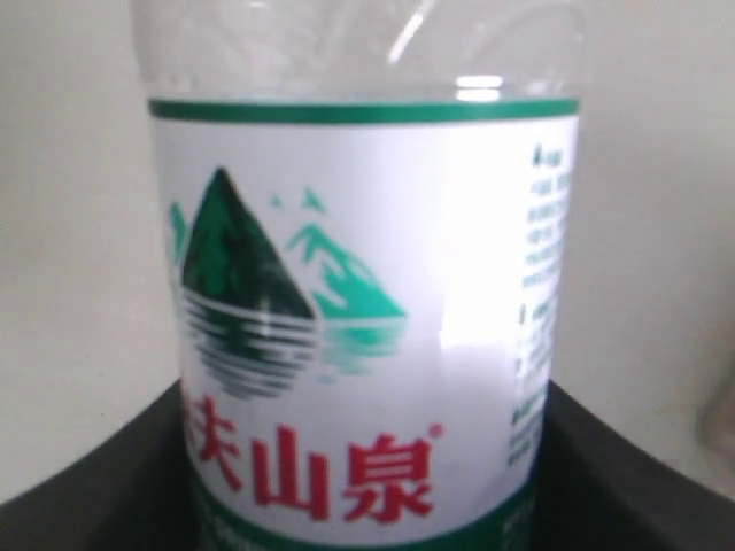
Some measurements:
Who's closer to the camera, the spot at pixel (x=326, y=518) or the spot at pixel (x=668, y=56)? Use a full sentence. Checking the spot at pixel (x=326, y=518) against the spot at pixel (x=668, y=56), the one with less depth is the spot at pixel (x=326, y=518).
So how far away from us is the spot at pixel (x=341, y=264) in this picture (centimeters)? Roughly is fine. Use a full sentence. The z-distance from the camera to the spot at pixel (x=341, y=264) is 7cm.
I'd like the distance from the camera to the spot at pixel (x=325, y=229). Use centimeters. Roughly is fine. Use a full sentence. Along the camera's viewing axis, the spot at pixel (x=325, y=229) is 6cm out.
